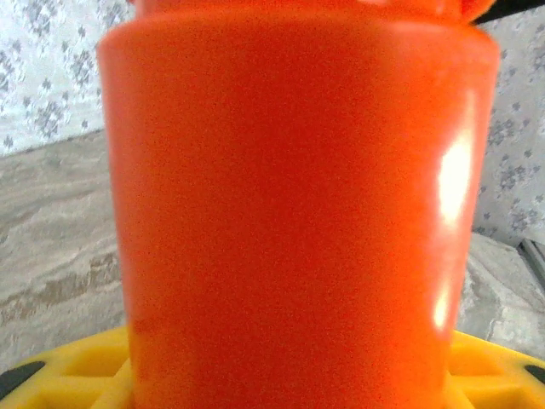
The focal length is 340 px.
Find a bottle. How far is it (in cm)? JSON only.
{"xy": [289, 188], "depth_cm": 4.3}
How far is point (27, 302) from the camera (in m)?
0.25
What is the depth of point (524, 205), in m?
0.60
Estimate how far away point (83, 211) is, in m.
0.36
